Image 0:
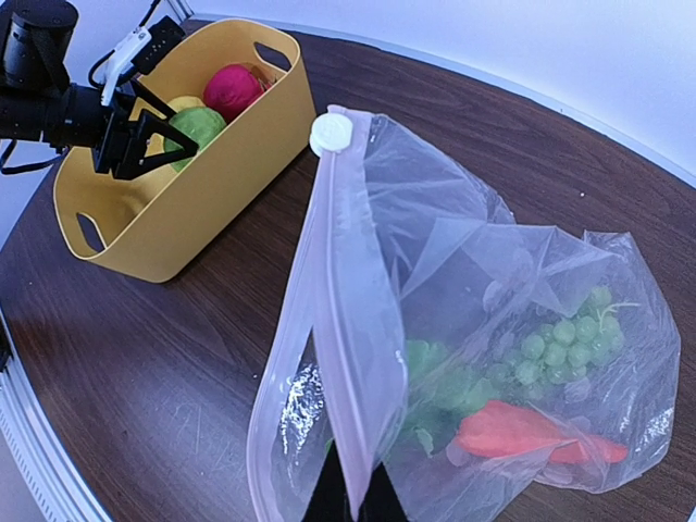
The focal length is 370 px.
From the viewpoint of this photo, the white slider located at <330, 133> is 5.2 inches away.
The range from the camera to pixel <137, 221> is 11.1 inches.
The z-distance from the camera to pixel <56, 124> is 9.0 inches.
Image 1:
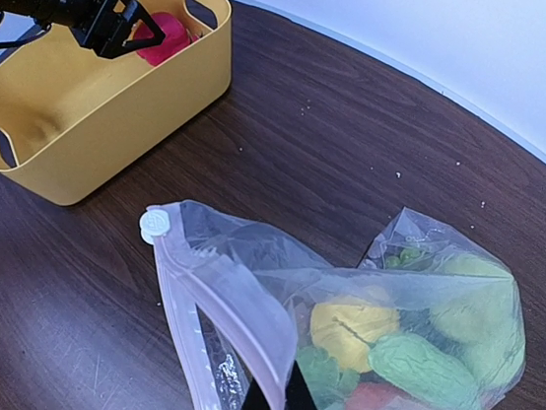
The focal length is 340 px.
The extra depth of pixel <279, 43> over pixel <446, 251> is 5.4 inches.
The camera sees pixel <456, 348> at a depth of 10.5 inches.
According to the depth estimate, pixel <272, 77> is 16.6 inches from the camera.
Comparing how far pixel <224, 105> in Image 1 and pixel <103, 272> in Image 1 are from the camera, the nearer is pixel <103, 272> in Image 1.
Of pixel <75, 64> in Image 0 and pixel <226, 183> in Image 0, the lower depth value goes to pixel <226, 183> in Image 0.
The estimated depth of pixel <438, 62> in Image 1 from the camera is 15.9 inches.
